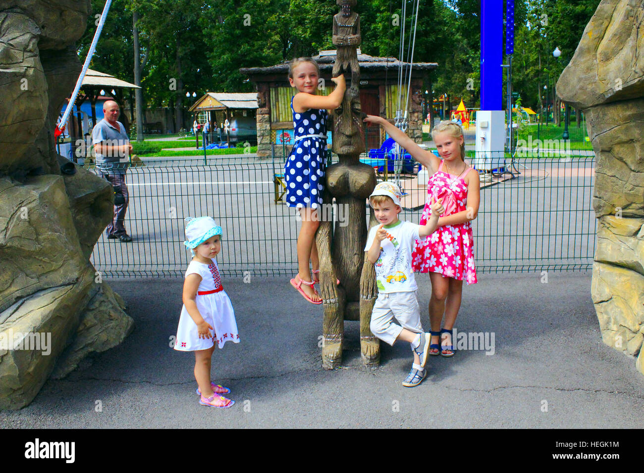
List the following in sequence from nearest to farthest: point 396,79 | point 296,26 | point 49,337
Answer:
point 49,337
point 396,79
point 296,26

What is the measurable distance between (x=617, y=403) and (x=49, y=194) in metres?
4.13

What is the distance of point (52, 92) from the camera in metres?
4.70

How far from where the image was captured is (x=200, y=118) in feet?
152

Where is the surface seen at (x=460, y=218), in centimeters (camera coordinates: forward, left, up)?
(408, -102, 13)

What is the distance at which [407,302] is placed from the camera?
3.92m

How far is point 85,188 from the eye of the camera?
5.01 m

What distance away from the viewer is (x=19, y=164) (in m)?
4.21

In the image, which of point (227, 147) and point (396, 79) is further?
point (227, 147)

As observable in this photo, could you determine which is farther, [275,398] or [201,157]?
[201,157]

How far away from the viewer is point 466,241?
421 centimetres

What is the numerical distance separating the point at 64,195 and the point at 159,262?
11.5ft

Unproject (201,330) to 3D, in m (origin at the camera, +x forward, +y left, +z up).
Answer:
(3.50, 0.76, -0.59)

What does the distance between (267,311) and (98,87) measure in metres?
21.8

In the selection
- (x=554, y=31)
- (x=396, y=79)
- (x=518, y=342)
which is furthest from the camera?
(x=554, y=31)

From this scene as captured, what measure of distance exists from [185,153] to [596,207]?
21.4 metres

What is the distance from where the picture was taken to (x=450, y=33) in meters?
33.3

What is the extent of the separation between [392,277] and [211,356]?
165 cm

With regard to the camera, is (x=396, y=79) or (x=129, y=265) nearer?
(x=129, y=265)

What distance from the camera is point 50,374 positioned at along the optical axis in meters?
4.15

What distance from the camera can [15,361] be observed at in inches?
141

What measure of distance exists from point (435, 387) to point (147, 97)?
163 feet

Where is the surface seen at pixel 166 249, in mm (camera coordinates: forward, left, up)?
(8172, 2299, -194)
